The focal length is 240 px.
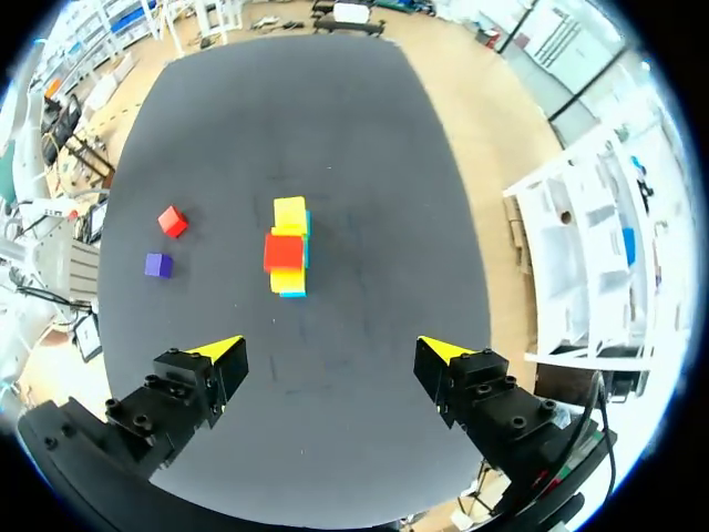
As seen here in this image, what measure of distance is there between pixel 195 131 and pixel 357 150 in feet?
0.990

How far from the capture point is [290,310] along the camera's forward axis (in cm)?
29.4

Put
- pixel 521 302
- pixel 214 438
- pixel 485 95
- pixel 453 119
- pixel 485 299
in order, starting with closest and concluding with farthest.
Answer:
pixel 214 438, pixel 485 299, pixel 521 302, pixel 453 119, pixel 485 95

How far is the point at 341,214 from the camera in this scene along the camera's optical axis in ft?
1.072

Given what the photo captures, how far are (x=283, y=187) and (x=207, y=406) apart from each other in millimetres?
307

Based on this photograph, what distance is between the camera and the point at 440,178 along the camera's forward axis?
36.0 cm

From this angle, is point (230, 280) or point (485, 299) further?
point (485, 299)

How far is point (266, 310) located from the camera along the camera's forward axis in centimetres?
29.0

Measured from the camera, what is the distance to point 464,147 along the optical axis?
130.5 cm

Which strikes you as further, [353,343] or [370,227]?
[370,227]

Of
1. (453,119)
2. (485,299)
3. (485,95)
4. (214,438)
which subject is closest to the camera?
(214,438)

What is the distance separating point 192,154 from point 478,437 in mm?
465

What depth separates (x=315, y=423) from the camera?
0.265 m

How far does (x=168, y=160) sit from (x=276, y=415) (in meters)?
0.451

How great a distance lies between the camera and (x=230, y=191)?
313 millimetres

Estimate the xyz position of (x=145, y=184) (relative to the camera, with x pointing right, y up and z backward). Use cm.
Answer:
(-34.7, 13.2, -29.7)

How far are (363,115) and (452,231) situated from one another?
10.08 inches

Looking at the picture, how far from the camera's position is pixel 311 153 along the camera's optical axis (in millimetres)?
340

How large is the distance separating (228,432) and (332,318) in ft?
0.791

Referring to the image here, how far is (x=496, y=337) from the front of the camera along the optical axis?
3.566 ft

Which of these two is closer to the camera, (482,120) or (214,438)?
(214,438)

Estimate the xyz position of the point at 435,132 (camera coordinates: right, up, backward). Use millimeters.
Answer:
(188, 245, -382)

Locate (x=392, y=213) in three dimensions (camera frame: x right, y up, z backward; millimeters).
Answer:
(79, 66, -337)
